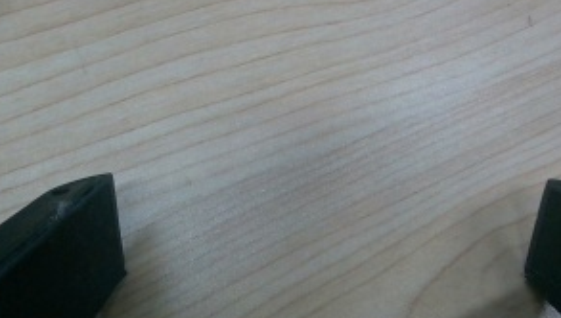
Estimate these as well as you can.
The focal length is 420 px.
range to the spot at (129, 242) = 99 mm.
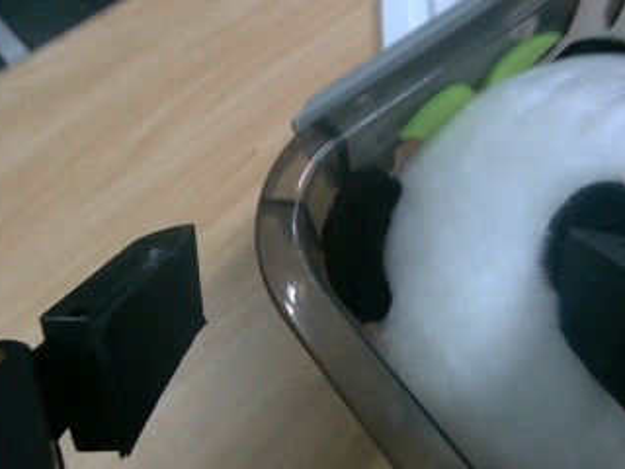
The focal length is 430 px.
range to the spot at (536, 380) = 81 mm.
